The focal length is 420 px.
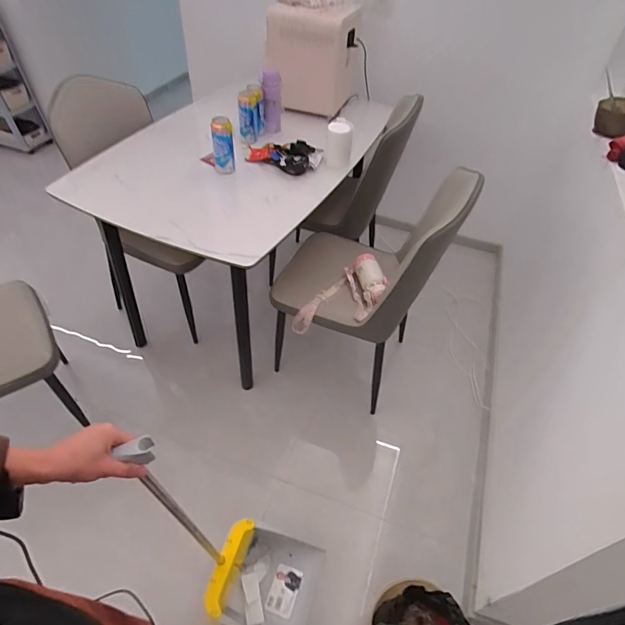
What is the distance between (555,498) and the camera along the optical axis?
3.564 feet

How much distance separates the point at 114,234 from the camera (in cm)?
152.3

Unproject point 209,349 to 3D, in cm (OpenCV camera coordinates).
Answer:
(-43.5, 15.6, 177.5)

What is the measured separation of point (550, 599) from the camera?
92.9 centimetres

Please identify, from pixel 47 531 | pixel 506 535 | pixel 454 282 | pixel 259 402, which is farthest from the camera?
pixel 454 282

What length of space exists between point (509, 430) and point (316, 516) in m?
0.676

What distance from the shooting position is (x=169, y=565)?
4.387ft

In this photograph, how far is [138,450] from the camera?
0.549 meters

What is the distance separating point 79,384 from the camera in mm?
1717

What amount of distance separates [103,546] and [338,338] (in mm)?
1073

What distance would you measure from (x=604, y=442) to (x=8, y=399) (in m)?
1.544

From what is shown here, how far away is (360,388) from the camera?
1.758 metres

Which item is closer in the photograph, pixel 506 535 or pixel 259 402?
pixel 506 535

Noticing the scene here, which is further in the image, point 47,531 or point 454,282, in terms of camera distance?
point 454,282

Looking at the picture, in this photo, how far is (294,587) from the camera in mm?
1091

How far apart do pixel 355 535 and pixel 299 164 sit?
1.207 m

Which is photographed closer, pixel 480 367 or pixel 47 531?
pixel 47 531

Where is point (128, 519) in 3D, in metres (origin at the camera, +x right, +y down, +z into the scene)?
(-0.603, 0.680, 1.381)

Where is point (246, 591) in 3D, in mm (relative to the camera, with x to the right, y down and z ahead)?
(-166, 699, 1052)

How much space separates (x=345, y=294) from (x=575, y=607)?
968mm

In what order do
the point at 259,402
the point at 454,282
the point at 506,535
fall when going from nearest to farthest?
the point at 506,535, the point at 259,402, the point at 454,282

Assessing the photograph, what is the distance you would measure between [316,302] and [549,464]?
81.0 centimetres

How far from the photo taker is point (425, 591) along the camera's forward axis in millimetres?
1046
